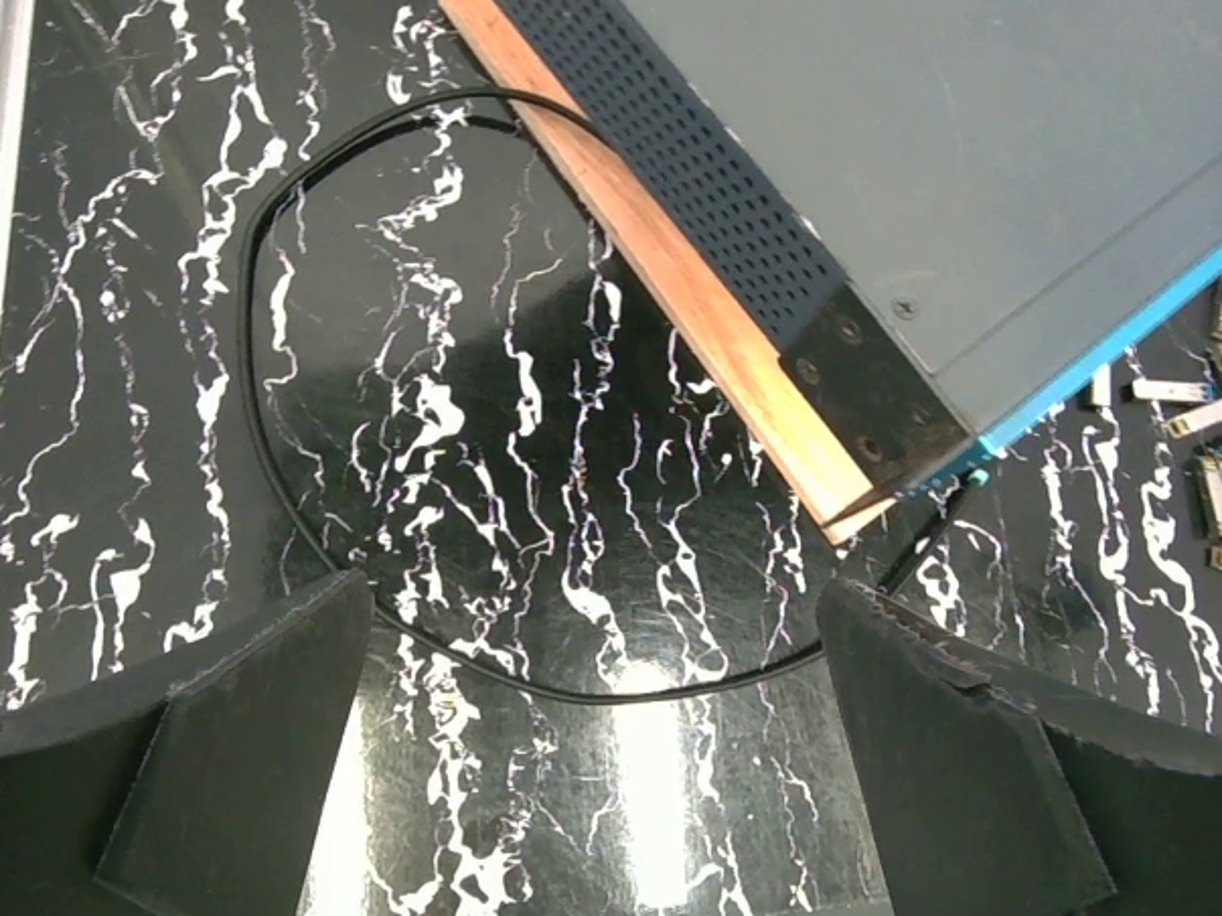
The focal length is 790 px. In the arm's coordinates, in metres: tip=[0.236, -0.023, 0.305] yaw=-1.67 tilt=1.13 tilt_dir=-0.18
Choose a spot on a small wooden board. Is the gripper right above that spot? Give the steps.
Small wooden board: pixel (690, 292)
Going straight down, the gripper lands at: (509, 666)
Gap right in the image ~ 0.101 m
Gap up in the image ~ 0.228 m
Image right, in the arm's axes = (cos(yaw), sin(yaw)) = (cos(-1.67), sin(-1.67)) = (-0.099, -0.995)
Image up, in the arm's axes = (-sin(yaw), cos(yaw)) = (0.995, -0.099)
Move = gap right * image right + gap up * image up = 0.101 * (-0.099, -0.995) + 0.228 * (0.995, -0.099) = (0.217, -0.123) m
New position = tip + move = (0.236, -0.023) + (0.217, -0.123) = (0.453, -0.146) m
Length of the move = sqrt(0.217**2 + (-0.123)**2) = 0.249 m
Lined up (within 0.02 m)? 0.249 >= 0.02, so no
